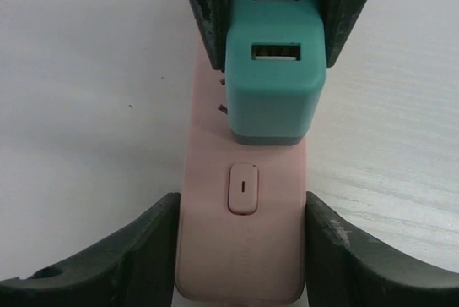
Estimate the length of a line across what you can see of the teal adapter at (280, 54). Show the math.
Actual span ≈ 2.5 cm
Endpoints: (226, 54), (325, 54)
Span in the image = 325 - 226 = 99 px
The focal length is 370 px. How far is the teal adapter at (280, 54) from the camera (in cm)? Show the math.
Distance from the camera = focal length * actual span / span in the image = 370 * 2.5 / 99 = 9.3 cm
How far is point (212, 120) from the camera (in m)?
0.135
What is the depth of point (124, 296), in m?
0.078
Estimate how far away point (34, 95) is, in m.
0.179
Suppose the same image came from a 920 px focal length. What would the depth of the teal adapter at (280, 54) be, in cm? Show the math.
Distance from the camera = focal length * actual span / span in the image = 920 * 2.5 / 99 = 23.2 cm
